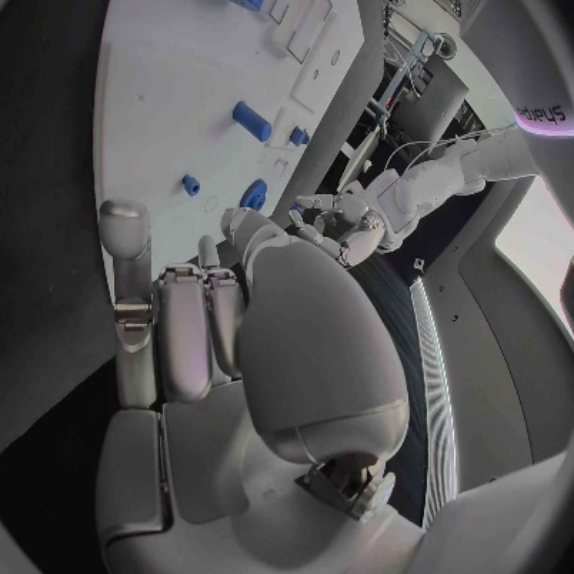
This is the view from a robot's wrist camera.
Input: depth of the point at (367, 70)
Answer in cm.
Output: Somewhere near 35.7 centimeters.
Input: How far does the camera sit from the point at (166, 247)? Answer in cm.
Output: 19.9 centimeters or so.
Input: Which is nearer to the camera, would you say: the point at (154, 77) or the point at (236, 163)?
Output: The closer one is the point at (154, 77).
Input: Quick one: depth of the point at (356, 159)? Answer in cm.
Output: Close to 155.9 centimeters.
Input: The point at (159, 160) or the point at (92, 340): which one is farther away from the camera?
Output: Probably the point at (92, 340).
Input: The point at (154, 77) to the point at (166, 247), how far? Answer in cm.
Output: Best guess: 16.2 centimeters.
